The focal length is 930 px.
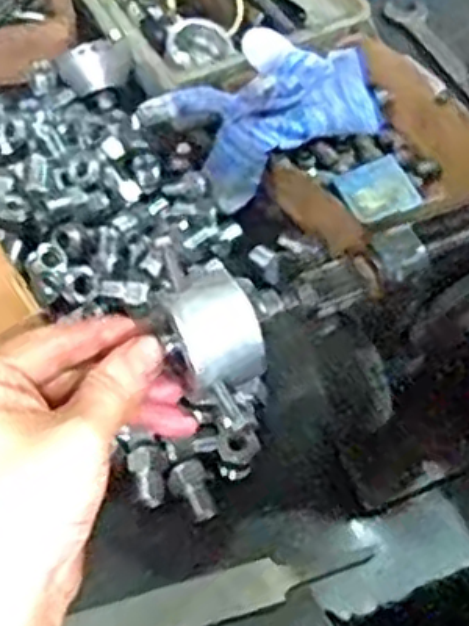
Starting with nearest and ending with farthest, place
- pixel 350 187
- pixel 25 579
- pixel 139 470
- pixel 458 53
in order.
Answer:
pixel 25 579 < pixel 139 470 < pixel 350 187 < pixel 458 53

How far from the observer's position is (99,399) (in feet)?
1.105

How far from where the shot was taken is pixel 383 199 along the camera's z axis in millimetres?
618

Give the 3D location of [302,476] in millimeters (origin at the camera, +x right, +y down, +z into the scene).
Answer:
(37, 90, 515)

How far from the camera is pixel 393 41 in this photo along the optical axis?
77.8 cm

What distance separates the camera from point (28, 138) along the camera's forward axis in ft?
2.054

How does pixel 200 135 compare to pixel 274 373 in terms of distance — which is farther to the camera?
pixel 200 135

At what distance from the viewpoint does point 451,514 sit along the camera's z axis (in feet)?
1.661

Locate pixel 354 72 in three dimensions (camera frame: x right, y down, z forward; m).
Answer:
(0.084, -0.170, 0.657)

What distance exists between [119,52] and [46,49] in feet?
0.212

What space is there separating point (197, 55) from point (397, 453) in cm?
34.2

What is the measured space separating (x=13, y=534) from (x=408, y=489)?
0.853 ft

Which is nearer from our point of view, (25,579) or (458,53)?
(25,579)

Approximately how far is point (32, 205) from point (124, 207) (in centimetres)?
6.2

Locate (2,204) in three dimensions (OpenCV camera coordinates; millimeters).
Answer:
(-141, -66, 557)

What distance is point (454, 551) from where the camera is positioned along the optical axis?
502 millimetres

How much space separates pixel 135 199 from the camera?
60.8cm

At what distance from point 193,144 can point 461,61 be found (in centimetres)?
24.3

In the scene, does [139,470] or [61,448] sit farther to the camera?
[139,470]

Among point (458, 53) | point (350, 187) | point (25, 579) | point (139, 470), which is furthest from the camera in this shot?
point (458, 53)

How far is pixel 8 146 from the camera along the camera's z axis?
2.030 feet

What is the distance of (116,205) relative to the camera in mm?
590

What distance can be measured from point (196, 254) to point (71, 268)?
7.9 centimetres
